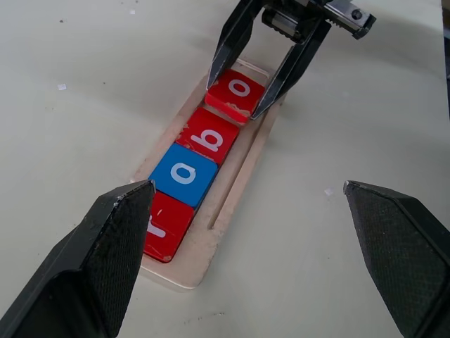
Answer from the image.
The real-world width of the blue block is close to 1.2 inches.
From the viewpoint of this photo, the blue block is 6.2 inches away.
